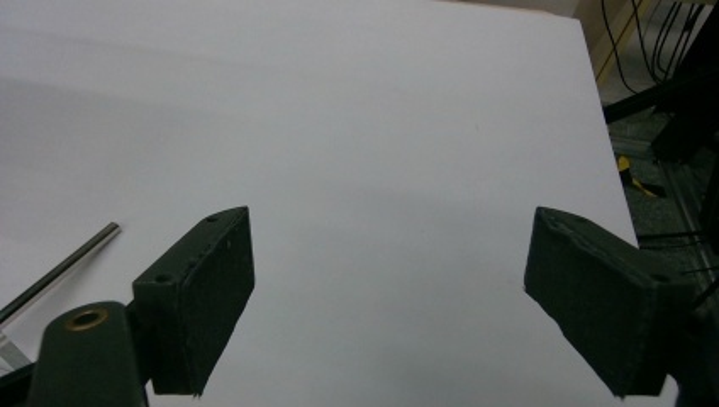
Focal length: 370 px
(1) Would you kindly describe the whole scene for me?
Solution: Two dark gripper jaws reach in from the lower left and lower right over a plain white surface. A thin metallic rod lies at the left edge. Beyond the right side of the surface there are dark cables, a speckled floor and something yellow and black.
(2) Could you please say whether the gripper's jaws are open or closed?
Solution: Wide open
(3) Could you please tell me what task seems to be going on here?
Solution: No clear task can be made out, as the gripper is simply held over a mostly bare white surface.
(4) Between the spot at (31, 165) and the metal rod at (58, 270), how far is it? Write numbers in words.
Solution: Nine centimetres
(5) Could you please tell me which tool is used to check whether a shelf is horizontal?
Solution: A spirit level
